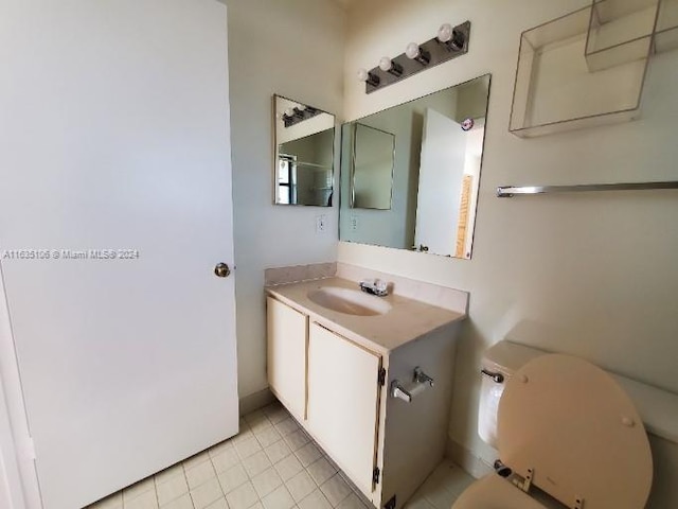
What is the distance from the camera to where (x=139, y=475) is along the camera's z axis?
48.8 inches

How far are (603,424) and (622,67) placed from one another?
43.4 inches

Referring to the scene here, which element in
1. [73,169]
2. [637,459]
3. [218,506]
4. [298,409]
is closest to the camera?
[637,459]

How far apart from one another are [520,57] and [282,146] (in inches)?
47.2

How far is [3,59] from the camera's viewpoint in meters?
0.85

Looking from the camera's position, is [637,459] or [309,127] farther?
[309,127]

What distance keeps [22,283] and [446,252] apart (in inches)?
67.4

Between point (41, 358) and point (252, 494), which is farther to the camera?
point (252, 494)

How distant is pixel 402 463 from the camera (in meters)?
1.13

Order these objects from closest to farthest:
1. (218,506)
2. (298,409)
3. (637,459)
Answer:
1. (637,459)
2. (218,506)
3. (298,409)

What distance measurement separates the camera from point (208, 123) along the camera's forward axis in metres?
1.23

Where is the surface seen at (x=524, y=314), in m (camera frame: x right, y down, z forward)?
(0.77, 0.25, 1.11)

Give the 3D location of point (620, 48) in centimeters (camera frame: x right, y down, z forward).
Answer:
(90, -66, 86)

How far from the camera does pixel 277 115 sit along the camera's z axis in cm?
157

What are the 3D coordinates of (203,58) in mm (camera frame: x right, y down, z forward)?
(-599, -866, 1188)

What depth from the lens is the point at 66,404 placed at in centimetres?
106

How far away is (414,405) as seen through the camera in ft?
3.70

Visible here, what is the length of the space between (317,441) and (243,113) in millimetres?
1756

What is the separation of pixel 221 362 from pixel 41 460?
69 cm

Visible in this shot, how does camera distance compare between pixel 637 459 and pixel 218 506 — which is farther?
pixel 218 506

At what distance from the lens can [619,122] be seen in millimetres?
880

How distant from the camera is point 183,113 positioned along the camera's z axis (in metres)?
1.17

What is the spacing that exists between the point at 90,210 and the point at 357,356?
1.17 meters
